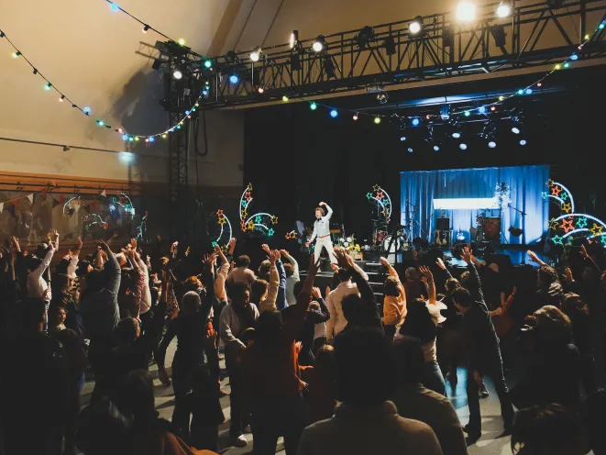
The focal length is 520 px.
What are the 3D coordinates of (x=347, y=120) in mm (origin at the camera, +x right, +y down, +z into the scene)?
(1393, -3305, 15986)

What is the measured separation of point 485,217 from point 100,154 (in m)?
11.3

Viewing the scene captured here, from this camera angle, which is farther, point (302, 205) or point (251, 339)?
point (302, 205)

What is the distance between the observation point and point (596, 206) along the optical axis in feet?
43.5

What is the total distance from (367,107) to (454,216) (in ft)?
19.2

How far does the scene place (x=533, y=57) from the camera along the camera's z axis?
9005mm

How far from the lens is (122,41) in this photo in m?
12.1

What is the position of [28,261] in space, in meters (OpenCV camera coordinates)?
(-3.40, 0.43, 6.51)

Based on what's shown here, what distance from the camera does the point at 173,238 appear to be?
45.6 ft

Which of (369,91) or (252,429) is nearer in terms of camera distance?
(252,429)

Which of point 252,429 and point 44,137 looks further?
point 44,137

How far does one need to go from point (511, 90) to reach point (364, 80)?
13.5 feet

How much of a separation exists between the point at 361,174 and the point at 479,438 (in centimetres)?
1281

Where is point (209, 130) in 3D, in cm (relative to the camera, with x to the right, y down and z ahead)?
(-268, -278, 1495)

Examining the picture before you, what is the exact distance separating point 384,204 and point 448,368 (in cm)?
1110

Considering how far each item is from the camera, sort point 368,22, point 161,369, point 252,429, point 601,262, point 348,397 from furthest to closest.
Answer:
point 368,22, point 601,262, point 161,369, point 252,429, point 348,397

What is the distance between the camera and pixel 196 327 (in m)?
4.24

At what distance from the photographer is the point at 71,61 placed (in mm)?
11306

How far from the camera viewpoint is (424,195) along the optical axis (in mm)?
18246

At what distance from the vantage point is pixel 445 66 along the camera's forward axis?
9.50m

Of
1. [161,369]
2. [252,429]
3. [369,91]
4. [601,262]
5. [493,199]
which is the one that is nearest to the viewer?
[252,429]

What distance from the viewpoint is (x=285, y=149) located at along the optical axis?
51.9 feet

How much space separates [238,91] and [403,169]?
6.10 m
